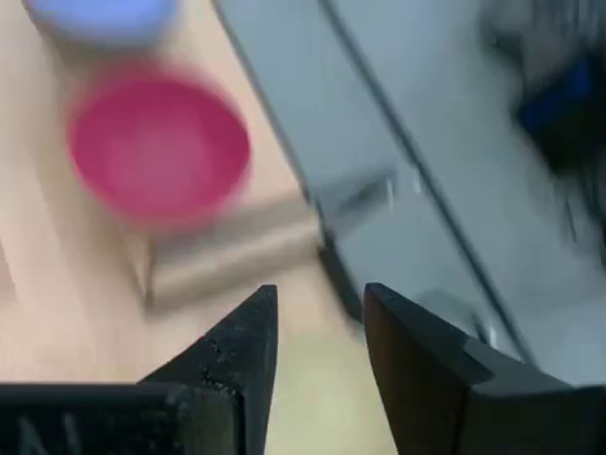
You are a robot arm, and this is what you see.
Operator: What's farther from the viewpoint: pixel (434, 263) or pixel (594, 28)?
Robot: Of pixel (434, 263) and pixel (594, 28), the more remote from the camera is pixel (594, 28).
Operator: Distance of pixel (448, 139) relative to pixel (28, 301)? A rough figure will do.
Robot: In the real scene, pixel (28, 301) and pixel (448, 139) are separated by 1.9 meters, point to point.
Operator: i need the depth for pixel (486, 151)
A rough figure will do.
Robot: Pixel (486, 151) is at a depth of 2.0 meters.
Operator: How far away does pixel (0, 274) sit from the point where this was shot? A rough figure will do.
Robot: Pixel (0, 274) appears at a camera distance of 0.3 meters.
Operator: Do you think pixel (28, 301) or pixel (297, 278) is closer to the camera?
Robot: Checking pixel (28, 301) against pixel (297, 278), the one with less depth is pixel (28, 301).
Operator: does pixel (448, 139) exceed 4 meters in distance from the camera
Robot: nope
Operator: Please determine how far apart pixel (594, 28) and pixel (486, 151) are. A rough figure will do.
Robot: A straight line from pixel (594, 28) to pixel (486, 151) would be 0.9 meters long.
